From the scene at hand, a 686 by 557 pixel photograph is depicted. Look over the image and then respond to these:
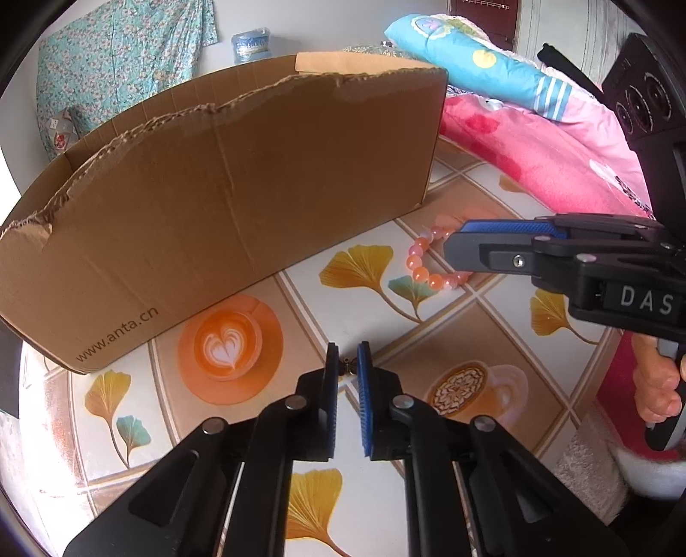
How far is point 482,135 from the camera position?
262 millimetres

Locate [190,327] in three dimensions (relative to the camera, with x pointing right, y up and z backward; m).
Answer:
(-0.092, -0.023, -0.140)

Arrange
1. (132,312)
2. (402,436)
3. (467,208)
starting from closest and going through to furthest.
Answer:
(402,436)
(132,312)
(467,208)

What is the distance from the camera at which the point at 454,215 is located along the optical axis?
0.195 m

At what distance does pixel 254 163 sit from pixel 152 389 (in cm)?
13.4

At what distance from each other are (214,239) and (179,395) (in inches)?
3.38

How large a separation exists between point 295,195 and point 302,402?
0.098 metres

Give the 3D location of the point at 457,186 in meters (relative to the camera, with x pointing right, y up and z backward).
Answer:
(0.105, 0.095, -0.213)

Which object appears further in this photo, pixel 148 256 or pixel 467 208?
pixel 467 208

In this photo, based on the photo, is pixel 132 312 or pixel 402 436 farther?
pixel 132 312

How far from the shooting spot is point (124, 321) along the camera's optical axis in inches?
4.36

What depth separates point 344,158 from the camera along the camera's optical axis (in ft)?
0.412

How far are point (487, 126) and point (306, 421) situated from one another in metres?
0.377

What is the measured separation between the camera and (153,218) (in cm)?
8.8

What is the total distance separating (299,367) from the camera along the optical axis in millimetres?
128

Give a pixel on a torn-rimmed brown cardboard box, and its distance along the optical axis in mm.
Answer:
(223, 214), 110 mm

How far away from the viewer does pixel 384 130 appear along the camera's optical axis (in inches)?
4.86

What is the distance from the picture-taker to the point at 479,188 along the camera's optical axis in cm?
21.0
